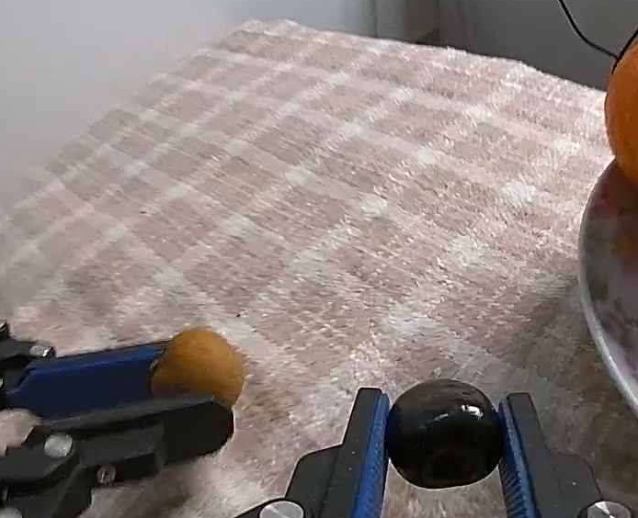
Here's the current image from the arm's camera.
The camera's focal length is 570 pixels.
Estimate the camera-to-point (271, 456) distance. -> around 6.5 inches
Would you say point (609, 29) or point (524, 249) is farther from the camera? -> point (609, 29)
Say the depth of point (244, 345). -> around 7.9 inches
